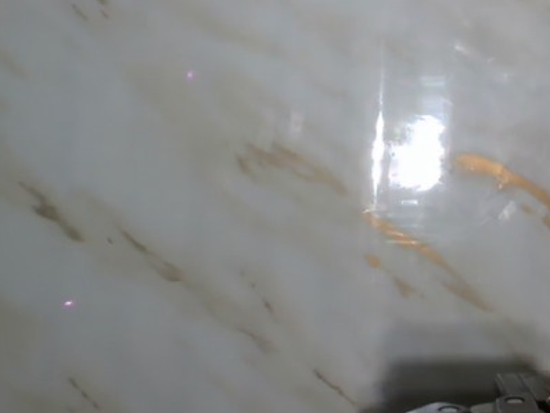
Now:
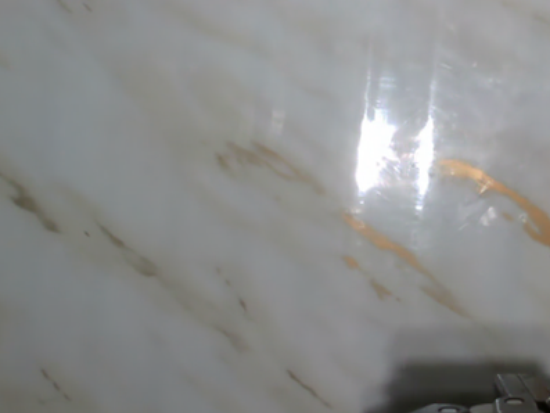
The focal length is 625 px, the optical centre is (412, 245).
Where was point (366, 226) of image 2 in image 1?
[387, 224]
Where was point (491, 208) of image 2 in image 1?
[511, 202]
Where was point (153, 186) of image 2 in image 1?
[172, 191]
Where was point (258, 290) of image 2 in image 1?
[281, 291]
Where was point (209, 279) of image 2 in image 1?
[233, 281]
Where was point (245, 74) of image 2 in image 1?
[261, 76]
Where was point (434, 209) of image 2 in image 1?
[454, 205]
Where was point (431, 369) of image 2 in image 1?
[456, 363]
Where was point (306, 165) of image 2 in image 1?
[325, 165]
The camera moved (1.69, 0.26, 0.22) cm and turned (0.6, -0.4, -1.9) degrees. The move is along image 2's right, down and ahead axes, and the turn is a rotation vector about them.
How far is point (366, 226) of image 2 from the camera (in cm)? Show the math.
In image 1: (387, 224)
Lens distortion: small
Corrected for the turn = (387, 224) rotated by (-0.6, 0.4, 1.9) degrees = (392, 230)
Shift in x = 392 - 366 = 26 px
Pixels from centre = 392 - 412 = -20 px
Depth = (focal length × move right - pixels from centre × move ahead) / shift = (625 × 1.69 - (-20) × 0.22) / 26 = (1056.25 - (-4.4)) / 26 = 1060.65 / 26 = 40.8 cm
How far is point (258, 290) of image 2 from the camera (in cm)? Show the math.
In image 1: (281, 291)
Lens distortion: small
Corrected for the turn = (281, 291) rotated by (-0.6, 0.4, 1.9) degrees = (284, 293)
Shift in x = 284 - 258 = 26 px
Pixels from centre = 284 - 412 = -128 px
Depth = (focal length × move right - pixels from centre × move ahead) / shift = (625 × 1.69 - (-128) × 0.22) / 26 = (1056.25 - (-28.16)) / 26 = 1084.41 / 26 = 41.7 cm
